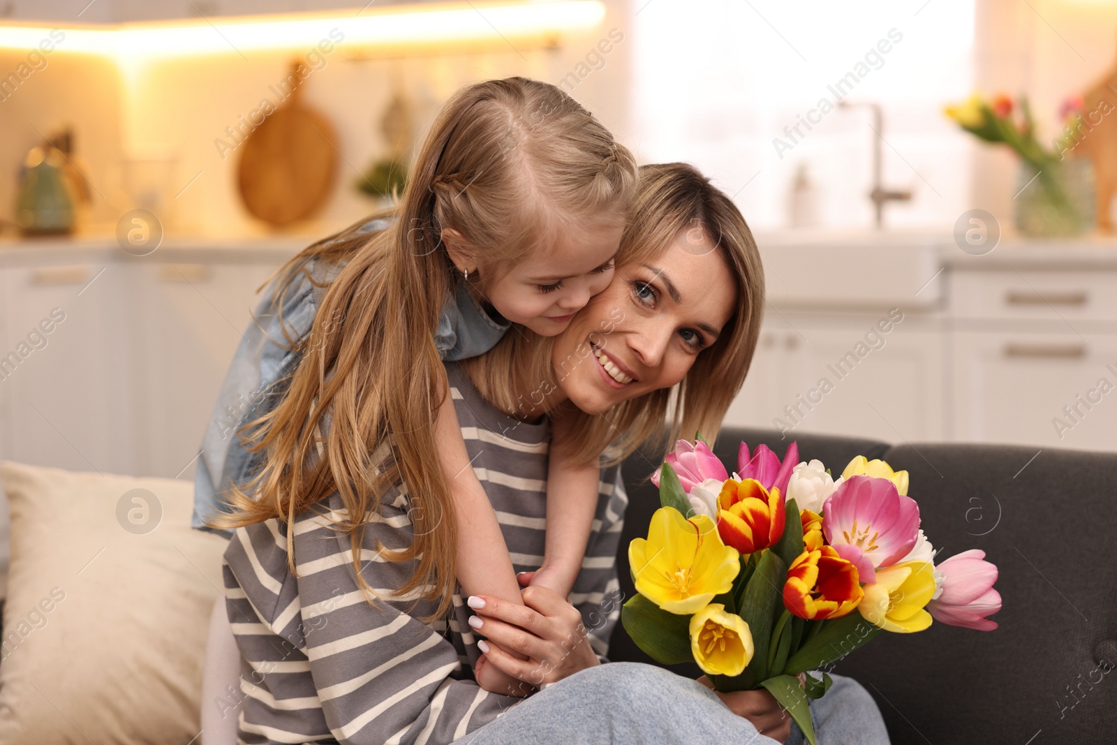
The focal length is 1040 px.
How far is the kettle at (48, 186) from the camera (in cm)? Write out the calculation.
Edges: (42, 146), (42, 235)
Physical span: about 32.5 cm
Span in pixels = 235 - 146 = 89 px
Distance from the camera = focal length * physical span / span in pixels = 1040 * 32.5 / 89 = 379.8 cm
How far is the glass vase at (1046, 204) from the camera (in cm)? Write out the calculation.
Edges: (1014, 197), (1095, 197)
Physical span: about 21.8 cm
Span in pixels = 1095 - 1014 = 81 px
Distance from the camera = focal length * physical span / span in pixels = 1040 * 21.8 / 81 = 279.9 cm
